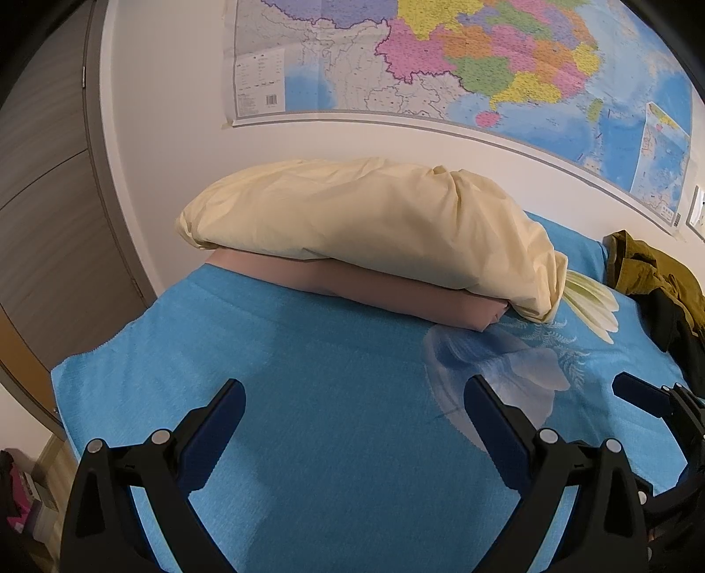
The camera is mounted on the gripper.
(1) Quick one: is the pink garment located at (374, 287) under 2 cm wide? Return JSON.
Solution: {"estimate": false}
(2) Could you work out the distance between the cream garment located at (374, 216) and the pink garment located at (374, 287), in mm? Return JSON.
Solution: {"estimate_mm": 65}
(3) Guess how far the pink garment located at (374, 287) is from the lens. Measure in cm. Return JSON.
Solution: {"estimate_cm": 24.2}
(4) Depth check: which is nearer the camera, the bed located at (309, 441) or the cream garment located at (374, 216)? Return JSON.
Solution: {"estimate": "bed"}
